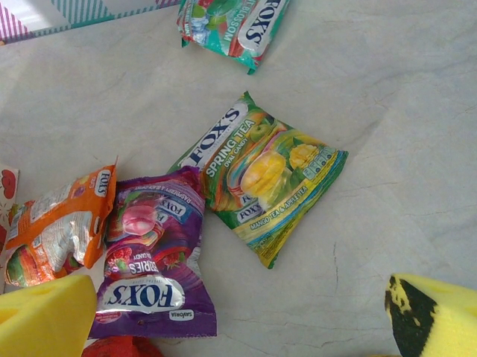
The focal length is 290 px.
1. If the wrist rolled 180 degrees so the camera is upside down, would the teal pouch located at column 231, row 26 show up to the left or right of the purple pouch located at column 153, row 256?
left
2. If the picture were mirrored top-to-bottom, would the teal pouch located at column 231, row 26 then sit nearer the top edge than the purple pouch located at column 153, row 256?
no
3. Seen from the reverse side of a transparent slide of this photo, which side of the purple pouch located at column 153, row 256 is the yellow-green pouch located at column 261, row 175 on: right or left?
left
